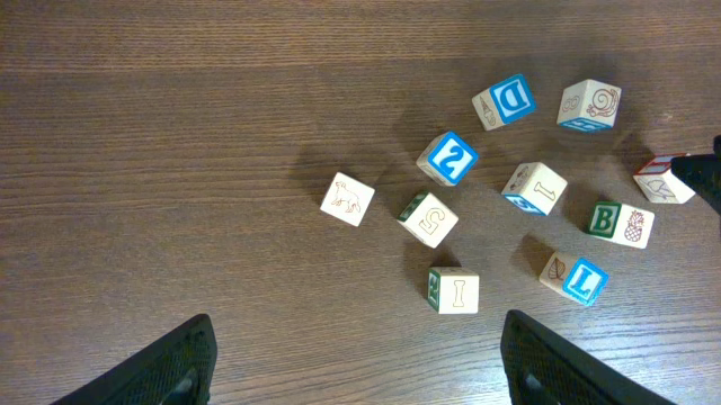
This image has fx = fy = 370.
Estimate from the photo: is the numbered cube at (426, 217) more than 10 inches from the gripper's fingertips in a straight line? No
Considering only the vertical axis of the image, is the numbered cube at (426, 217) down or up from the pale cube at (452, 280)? up
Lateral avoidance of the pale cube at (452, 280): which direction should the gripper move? left
